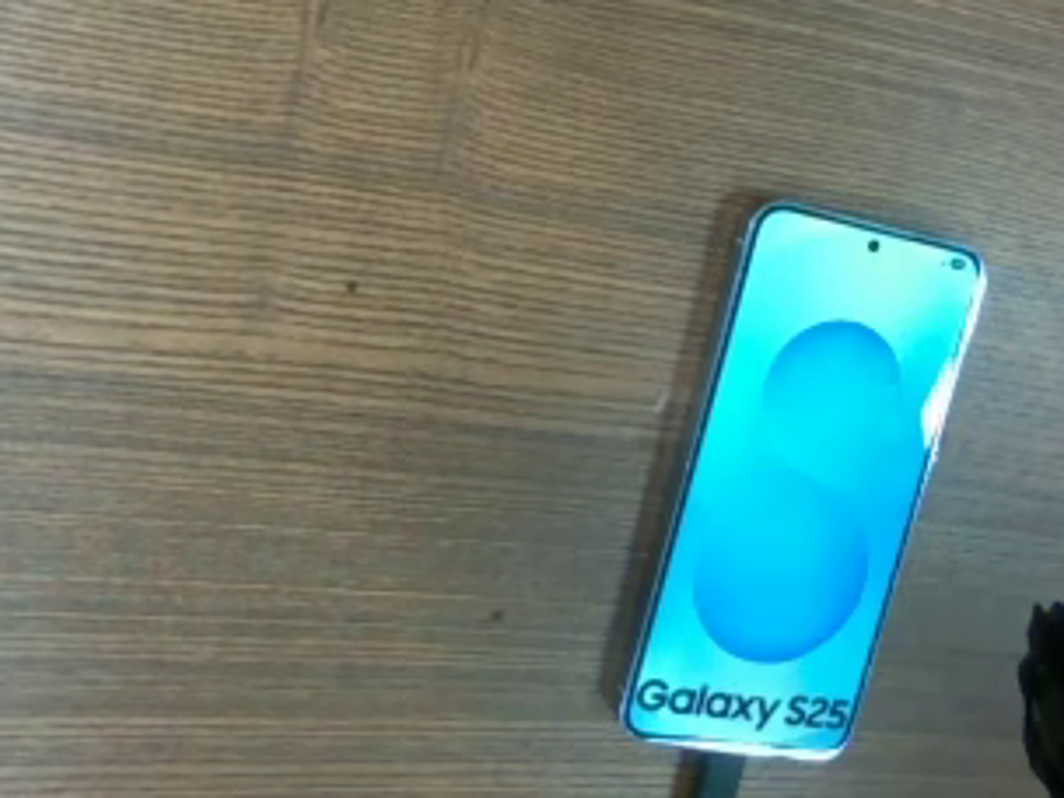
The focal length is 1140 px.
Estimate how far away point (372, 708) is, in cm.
28.6
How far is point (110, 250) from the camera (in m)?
0.253
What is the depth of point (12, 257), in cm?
24.8
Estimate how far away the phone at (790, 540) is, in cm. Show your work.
Actual size ~ 14.7 cm
Opposite edges: (734, 752), (876, 224)
Size in the image = sqrt((876 - 734)**2 + (752 - 224)**2) = 547 px
Depth = focal length * actual size / size in the image = 1140 * 14.7 / 547 = 30.6 cm
